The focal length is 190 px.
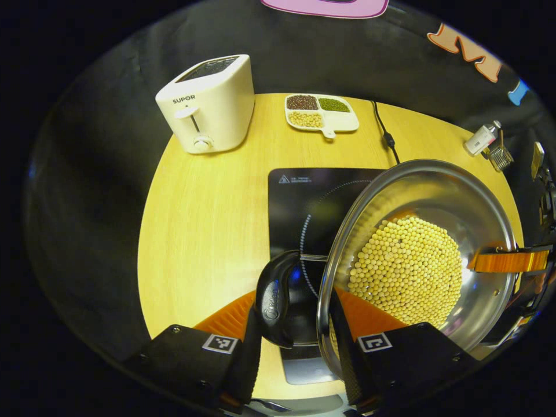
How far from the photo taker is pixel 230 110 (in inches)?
8.88

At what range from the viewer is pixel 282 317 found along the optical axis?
107 mm

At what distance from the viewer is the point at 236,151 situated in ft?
1.030

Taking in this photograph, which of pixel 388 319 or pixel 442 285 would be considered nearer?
pixel 388 319

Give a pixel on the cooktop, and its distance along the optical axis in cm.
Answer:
(303, 203), 22.4 cm

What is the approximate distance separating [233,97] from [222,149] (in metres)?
0.113

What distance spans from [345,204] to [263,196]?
4.81 inches

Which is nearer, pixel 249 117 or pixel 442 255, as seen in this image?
pixel 442 255

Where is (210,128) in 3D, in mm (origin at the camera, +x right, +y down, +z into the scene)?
(-107, -138, 249)

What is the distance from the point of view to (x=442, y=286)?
14.9 centimetres

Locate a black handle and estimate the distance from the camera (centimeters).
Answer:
(277, 298), 11.3 centimeters

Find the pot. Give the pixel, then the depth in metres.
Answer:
(419,255), 0.171 metres

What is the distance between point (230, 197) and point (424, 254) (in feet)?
0.944

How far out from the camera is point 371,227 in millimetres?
182

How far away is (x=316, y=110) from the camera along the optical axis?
1.122ft

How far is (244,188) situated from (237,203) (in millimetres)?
30

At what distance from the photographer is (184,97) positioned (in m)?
0.182

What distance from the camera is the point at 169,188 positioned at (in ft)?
0.951

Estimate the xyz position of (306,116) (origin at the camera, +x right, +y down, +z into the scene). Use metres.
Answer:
(0.053, -0.219, 0.339)

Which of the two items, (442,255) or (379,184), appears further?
(442,255)
